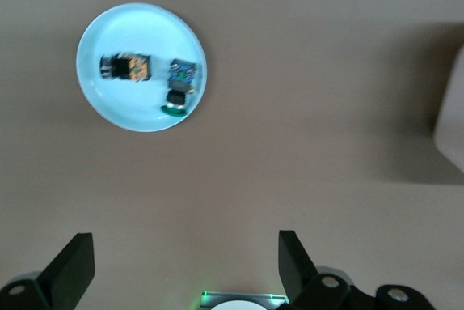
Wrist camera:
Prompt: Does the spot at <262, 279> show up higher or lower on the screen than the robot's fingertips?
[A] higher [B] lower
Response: B

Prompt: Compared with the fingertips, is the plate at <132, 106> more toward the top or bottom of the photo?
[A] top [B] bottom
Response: A

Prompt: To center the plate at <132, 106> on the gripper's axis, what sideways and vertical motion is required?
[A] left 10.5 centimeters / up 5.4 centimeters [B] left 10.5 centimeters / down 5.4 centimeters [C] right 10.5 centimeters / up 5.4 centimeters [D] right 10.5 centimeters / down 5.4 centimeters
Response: A

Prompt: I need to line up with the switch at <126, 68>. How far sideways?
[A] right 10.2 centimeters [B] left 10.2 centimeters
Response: B

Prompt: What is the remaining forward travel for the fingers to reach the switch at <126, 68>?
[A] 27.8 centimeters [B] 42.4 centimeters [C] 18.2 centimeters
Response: A

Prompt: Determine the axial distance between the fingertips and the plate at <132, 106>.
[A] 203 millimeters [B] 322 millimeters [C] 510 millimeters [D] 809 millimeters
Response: B

